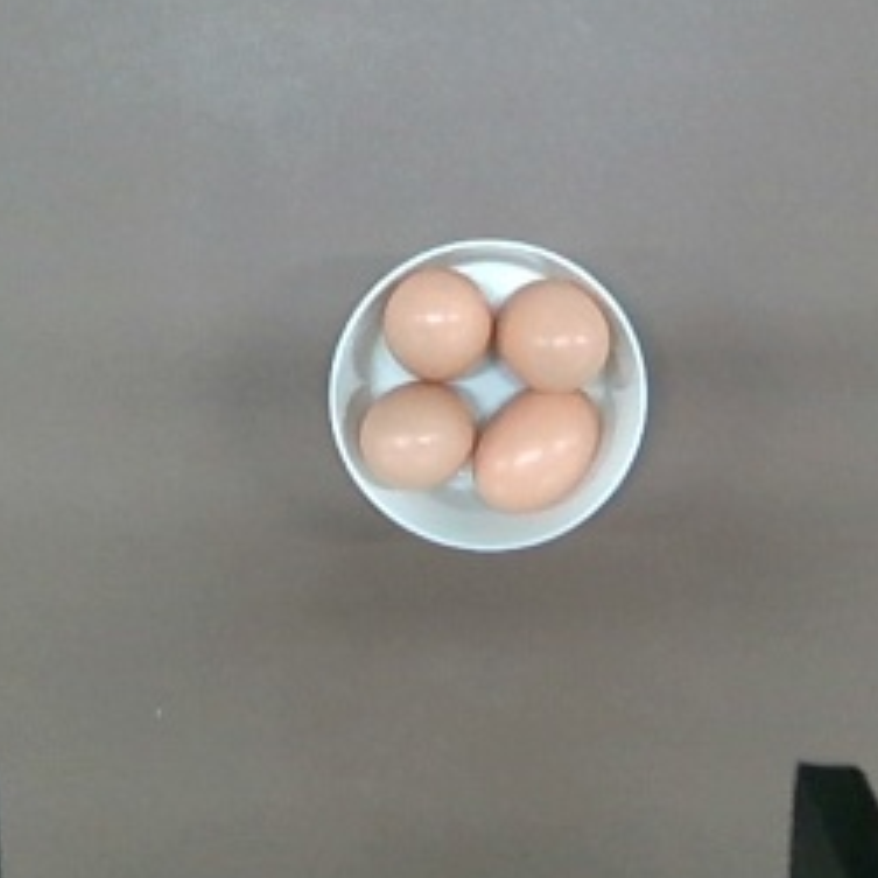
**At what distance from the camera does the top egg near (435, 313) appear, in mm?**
~502 millimetres.

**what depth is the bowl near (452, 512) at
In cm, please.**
~52.8 centimetres.

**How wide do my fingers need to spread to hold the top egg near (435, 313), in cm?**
~4.2 centimetres.

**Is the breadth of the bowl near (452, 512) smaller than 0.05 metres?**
No.

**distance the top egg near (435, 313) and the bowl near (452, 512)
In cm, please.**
~8.2 centimetres.

